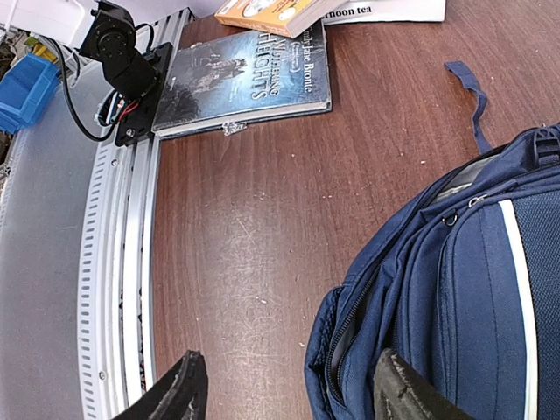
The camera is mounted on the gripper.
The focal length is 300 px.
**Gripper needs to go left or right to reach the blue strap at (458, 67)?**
Right.

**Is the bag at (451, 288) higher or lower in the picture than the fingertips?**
Higher.

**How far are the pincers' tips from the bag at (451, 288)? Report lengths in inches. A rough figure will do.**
5in.

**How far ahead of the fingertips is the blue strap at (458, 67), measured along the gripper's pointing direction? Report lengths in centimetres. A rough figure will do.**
25cm.

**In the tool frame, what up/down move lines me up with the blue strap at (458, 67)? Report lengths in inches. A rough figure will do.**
5in up.

